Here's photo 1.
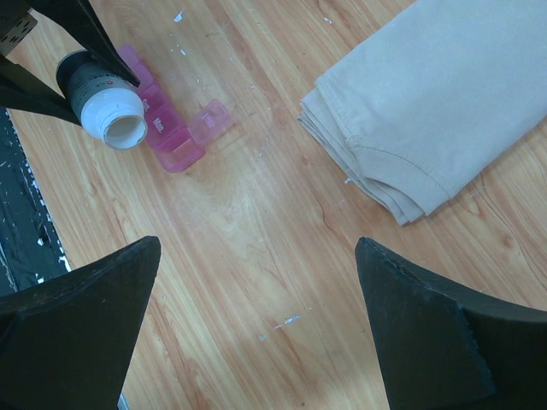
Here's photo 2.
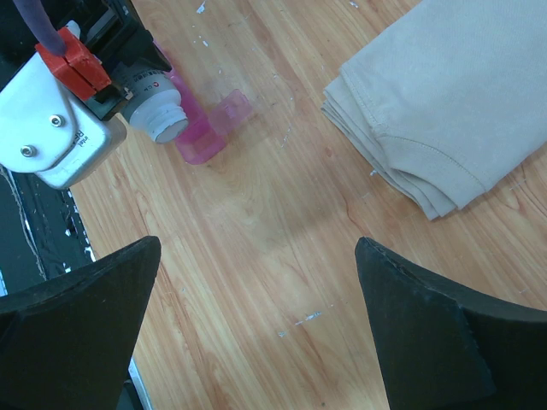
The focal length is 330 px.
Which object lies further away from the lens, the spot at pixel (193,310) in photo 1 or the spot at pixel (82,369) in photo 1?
the spot at pixel (193,310) in photo 1

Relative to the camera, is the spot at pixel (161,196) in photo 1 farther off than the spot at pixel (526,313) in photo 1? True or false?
true

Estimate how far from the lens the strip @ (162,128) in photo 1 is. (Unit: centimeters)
31.7 centimeters

